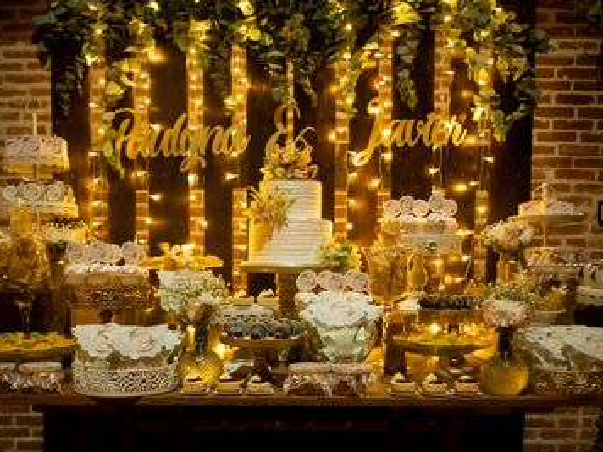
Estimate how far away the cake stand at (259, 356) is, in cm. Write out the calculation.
Endpoints: (224, 340), (303, 342)
Actual size ≈ 37.1 cm
Size in pixels = √((303 - 224)² + (342 - 340)²) = 79 px
Focal length ≈ 750 px
Distance = focal length · actual size / size in pixels = 750 · 37.1 / 79 = 352.2 cm
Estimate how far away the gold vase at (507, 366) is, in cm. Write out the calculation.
Endpoints: (505, 326), (505, 397)
Actual size ≈ 32.1 cm
Size in pixels = 397 - 326 = 71 px
Distance = focal length · actual size / size in pixels = 750 · 32.1 / 71 = 339.1 cm
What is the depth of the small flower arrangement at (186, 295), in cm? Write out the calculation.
Endpoints: (157, 294), (228, 294)
Actual size ≈ 36.0 cm
Size in pixels = 228 - 157 = 71 px
Distance = focal length · actual size / size in pixels = 750 · 36.0 / 71 = 380.3 cm
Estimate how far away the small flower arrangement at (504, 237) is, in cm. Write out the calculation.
Endpoints: (480, 237), (534, 237)
Actual size ≈ 31.3 cm
Size in pixels = 534 - 480 = 54 px
Distance = focal length · actual size / size in pixels = 750 · 31.3 / 54 = 434.7 cm
